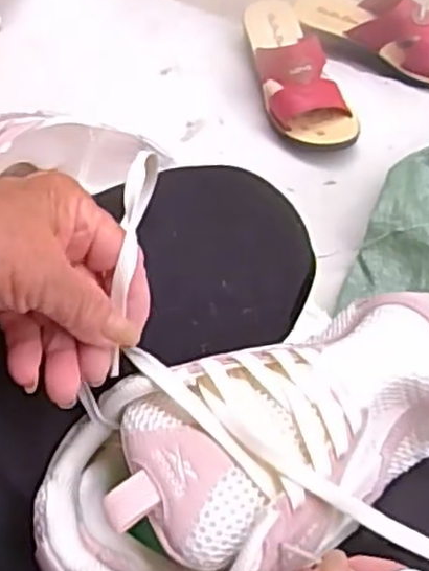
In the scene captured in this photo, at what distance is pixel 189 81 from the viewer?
36.37 inches

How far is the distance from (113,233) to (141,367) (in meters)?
0.062

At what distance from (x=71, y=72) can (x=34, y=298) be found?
0.756 m

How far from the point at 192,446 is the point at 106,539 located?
2.70 inches

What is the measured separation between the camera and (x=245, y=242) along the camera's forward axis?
15.87 inches

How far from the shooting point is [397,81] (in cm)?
89.2

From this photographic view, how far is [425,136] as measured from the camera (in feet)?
2.811

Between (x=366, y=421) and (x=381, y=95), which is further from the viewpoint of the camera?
(x=381, y=95)

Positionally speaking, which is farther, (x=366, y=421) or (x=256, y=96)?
(x=256, y=96)

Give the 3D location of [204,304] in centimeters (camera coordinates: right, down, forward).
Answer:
(-0.5, 0.9, 38.3)

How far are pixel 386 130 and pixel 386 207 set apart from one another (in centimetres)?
12.9

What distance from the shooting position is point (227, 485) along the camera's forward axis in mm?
320

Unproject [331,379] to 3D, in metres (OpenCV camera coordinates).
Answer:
(0.052, 0.041, 0.348)

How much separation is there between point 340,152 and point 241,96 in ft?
0.455

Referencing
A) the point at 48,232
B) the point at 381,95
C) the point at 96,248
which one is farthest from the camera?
the point at 381,95

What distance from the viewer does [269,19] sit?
2.974 ft

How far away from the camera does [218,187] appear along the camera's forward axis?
16.94 inches

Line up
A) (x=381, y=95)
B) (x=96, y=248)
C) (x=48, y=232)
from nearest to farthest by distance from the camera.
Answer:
(x=48, y=232) < (x=96, y=248) < (x=381, y=95)

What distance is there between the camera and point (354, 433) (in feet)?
1.123

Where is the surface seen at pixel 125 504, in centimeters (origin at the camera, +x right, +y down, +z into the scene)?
(-3.7, 9.0, 31.8)

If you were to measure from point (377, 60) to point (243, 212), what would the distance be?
1.822ft

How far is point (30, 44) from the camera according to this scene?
99.3 centimetres
